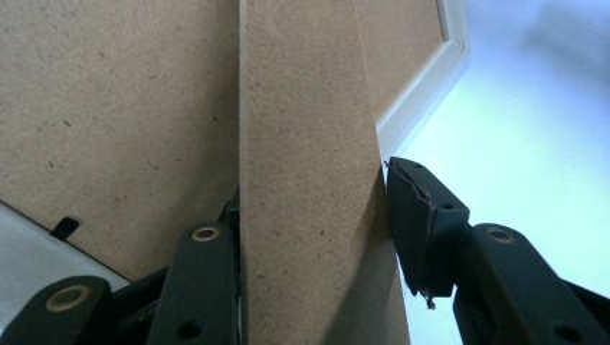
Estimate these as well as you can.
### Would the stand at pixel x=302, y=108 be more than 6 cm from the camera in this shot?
Yes

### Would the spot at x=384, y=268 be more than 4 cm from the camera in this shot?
Yes

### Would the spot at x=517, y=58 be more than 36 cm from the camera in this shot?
No

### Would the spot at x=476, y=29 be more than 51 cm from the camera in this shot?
No

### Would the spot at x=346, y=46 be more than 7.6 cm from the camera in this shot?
Yes

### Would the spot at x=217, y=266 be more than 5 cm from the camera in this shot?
Yes

